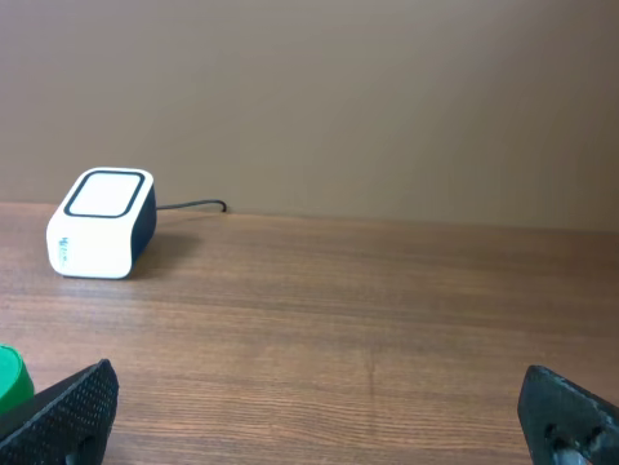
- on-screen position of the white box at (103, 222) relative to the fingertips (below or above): Above.
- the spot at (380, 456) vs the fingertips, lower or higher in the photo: Lower.
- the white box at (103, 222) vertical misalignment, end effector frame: Down by 10.5 cm.
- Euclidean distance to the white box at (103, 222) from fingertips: 41.8 cm.
